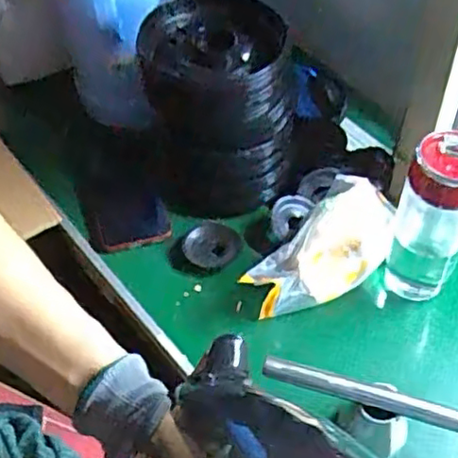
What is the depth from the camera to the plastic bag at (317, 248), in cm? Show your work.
Opposite edges: (381, 193), (259, 319)
Real size across the line of sight ≈ 18.3 cm
Size in pixels = √((381 − 259)² + (319 − 193)²) = 175 px
Focal length ≈ 650 px
Distance = focal length × real size / size in pixels = 650 × 18.3 / 175 = 68.0 cm
